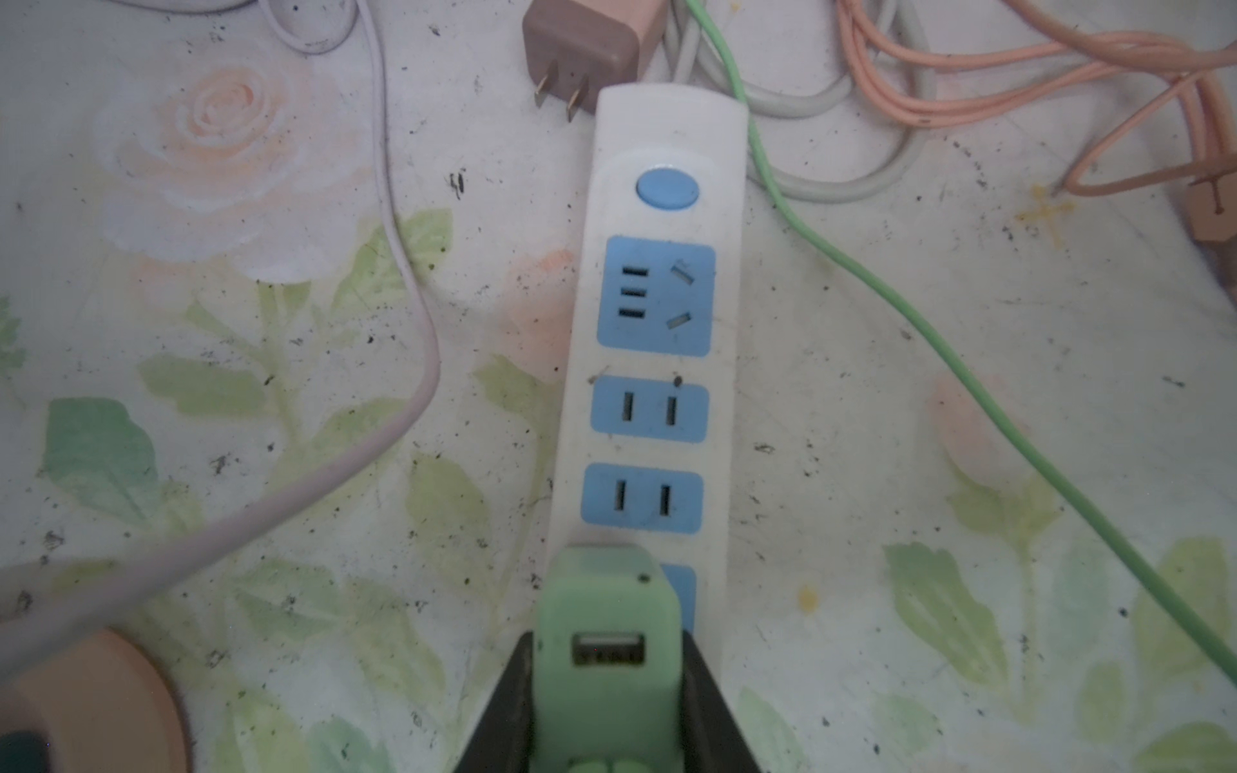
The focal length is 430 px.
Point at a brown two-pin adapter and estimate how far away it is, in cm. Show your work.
Pixel: (590, 41)
Edges: (527, 60), (649, 60)
Apparent size = 649 - 527 = 122 px
Real size ~ 4.6 cm
Distance from the camera = focal length * real size / apparent size = 430 * 4.6 / 122 = 16.2 cm
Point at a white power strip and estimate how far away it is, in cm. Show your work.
Pixel: (642, 471)
Edges: (567, 370), (734, 378)
Apparent size = sqrt((734 - 567)**2 + (378 - 370)**2) = 167 px
Real size ~ 5.0 cm
Distance from the camera = focal length * real size / apparent size = 430 * 5.0 / 167 = 12.9 cm
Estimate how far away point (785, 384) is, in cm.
15.9
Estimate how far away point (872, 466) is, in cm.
15.5
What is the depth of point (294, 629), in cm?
14.1
